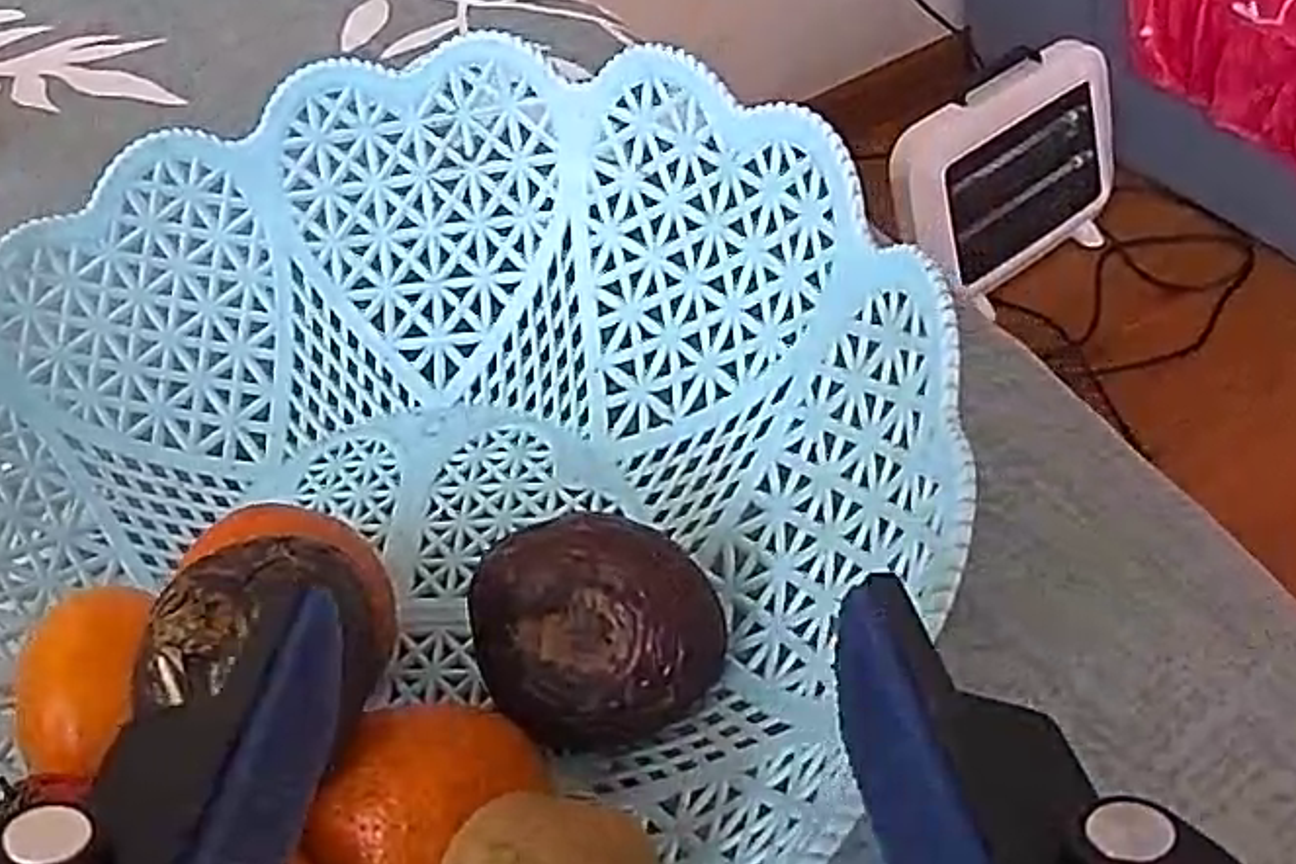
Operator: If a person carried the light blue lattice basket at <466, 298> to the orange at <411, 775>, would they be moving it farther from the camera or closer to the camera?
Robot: closer
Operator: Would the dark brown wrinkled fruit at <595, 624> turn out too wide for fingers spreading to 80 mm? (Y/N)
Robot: N
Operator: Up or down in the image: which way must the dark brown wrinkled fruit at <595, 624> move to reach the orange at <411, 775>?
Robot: down
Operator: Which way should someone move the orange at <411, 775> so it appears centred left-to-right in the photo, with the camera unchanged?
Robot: right
